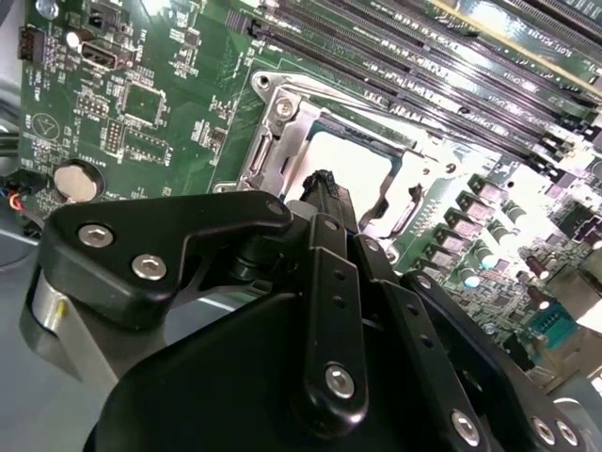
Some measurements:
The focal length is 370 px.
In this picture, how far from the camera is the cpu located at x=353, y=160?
About 16.6 cm from the camera.
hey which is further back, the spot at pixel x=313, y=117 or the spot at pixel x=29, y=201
The spot at pixel x=29, y=201, it's more distant.
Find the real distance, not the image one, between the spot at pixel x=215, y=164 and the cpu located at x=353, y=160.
approx 6.5 cm
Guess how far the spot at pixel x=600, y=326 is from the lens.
I'd say 18.5 cm.
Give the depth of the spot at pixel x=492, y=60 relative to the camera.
Roughly 15.0 cm from the viewpoint.
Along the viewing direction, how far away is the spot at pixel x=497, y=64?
Somewhere near 15.1 cm.
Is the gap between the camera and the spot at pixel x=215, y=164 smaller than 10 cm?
no
